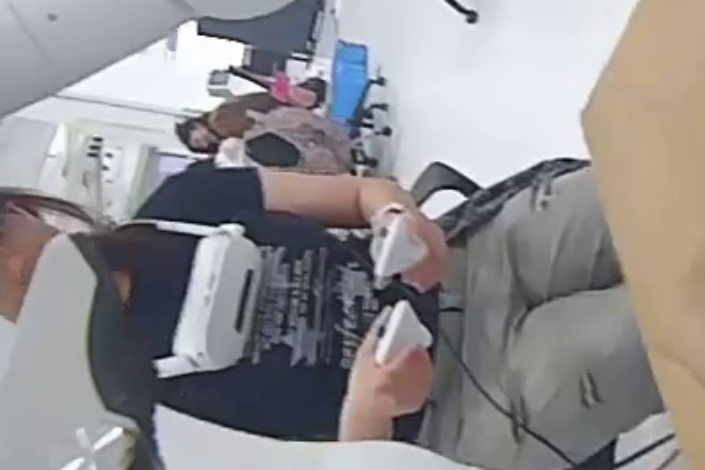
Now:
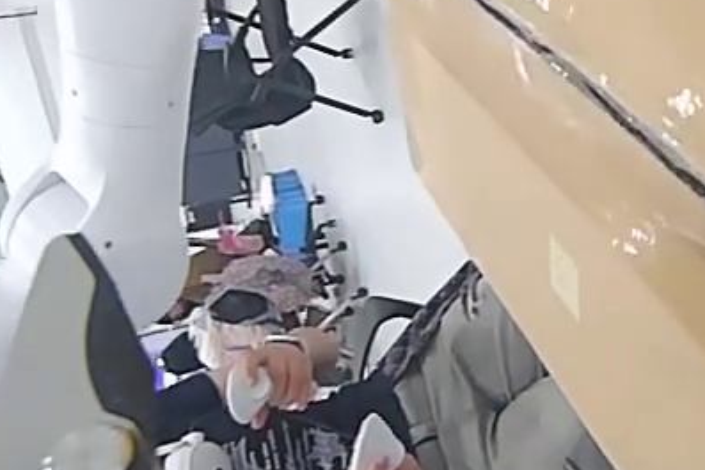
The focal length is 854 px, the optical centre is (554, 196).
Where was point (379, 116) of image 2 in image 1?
[474, 16]
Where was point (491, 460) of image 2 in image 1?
[508, 347]
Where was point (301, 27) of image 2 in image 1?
out of view
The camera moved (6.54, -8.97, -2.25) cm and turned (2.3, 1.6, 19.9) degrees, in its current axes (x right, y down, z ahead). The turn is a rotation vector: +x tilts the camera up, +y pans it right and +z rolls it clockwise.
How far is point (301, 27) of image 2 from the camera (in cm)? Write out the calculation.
In image 1: out of view, so can't triangulate
Estimated depth ~ 374.3 cm
